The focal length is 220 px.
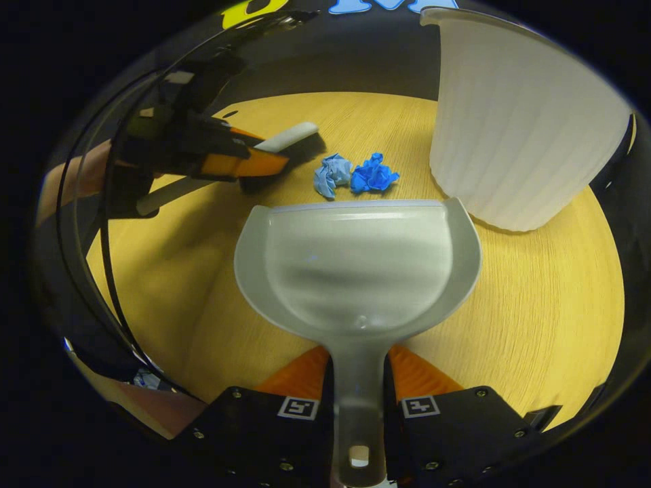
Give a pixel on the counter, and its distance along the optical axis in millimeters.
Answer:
(531, 291), 124 millimeters

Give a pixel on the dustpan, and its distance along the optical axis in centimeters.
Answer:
(355, 264), 16.5 centimeters

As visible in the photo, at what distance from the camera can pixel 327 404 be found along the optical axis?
70mm

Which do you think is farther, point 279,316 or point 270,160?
point 270,160

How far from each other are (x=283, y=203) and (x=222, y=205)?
0.09m

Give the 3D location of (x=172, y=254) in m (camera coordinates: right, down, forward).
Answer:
(-0.195, 0.013, 0.224)

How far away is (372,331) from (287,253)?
9.8 centimetres

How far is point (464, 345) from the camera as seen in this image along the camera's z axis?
0.12m

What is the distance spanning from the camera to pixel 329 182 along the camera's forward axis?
0.647ft

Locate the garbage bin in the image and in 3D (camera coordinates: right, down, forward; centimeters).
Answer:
(518, 129), at (11.4, -8.4, 7.4)

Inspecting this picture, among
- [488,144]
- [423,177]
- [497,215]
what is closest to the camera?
[488,144]

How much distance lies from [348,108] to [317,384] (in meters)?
0.46

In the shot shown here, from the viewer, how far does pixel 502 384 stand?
3.61 inches

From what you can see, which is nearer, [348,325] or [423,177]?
[348,325]

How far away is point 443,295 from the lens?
135 mm

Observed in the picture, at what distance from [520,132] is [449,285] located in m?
0.14

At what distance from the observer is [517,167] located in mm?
99

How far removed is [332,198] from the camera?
0.21m

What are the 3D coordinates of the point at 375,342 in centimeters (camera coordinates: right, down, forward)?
(2.7, 6.6, 11.3)

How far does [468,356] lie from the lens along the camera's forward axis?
116 millimetres
